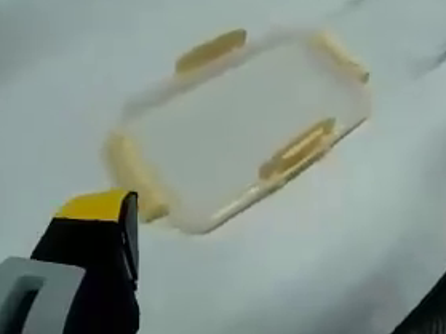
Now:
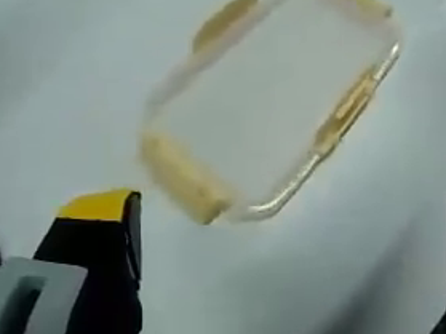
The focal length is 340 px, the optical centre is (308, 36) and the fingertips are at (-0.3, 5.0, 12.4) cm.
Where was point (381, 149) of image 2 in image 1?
[325, 196]
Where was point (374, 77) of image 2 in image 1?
[332, 131]
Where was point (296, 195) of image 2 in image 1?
[234, 219]
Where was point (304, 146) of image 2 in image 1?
[253, 177]
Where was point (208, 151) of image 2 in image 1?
[165, 161]
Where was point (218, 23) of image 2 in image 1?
[202, 53]
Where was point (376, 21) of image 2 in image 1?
[352, 83]
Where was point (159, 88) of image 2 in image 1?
[137, 97]
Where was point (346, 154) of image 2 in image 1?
[292, 192]
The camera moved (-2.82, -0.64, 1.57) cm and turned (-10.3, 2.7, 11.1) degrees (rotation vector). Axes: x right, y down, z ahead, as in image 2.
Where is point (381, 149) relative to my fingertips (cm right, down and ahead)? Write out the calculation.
Match in image 1: (325, 196)
Lens distortion: large, but it mostly cancels out here
Without the rotation = (325, 196) rotated by (10.3, -2.7, -11.1) degrees = (331, 122)
Parallax in x = 331 - 381 = -50 px
Pixels from centre = 331 - 308 = 23 px
Depth = (focal length * move right - pixels from centre * move ahead) / parallax = (340 * (-2.82) - 23 * 1.57) / (-50) = (-958.8 - 36.11) / (-50) = -994.91 / (-50) = 19.9 cm
Right of the camera ~ 4.5 cm
Down from the camera ~ 7.0 cm
Offset = (right, down, depth) - fingertips = (4.5, 7.0, 19.9) - (-0.3, 5.0, 12.4) = (4.8, 2.0, 7.5) cm
Between the fingers? no
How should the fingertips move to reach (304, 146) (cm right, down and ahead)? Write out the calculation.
Match in image 1: (253, 177)
Lens distortion: large, but it mostly cancels out here
Without the rotation = (253, 177) rotated by (10.3, -2.7, -11.1) degrees = (261, 120)
Parallax in x = 261 - 304 = -43 px
Pixels from centre = 261 - 308 = -47 px
Depth = (focal length * move right - pixels from centre * move ahead) / parallax = (340 * (-2.82) - (-47) * 1.57) / (-43) = (-958.8 - (-73.79)) / (-43) = -885.01 / (-43) = 20.6 cm
Right of the camera ~ -0.2 cm
Down from the camera ~ 6.9 cm
Offset = (right, down, depth) - fingertips = (-0.2, 6.9, 20.6) - (-0.3, 5.0, 12.4) = (0.1, 1.9, 8.2) cm
Between the fingers? no
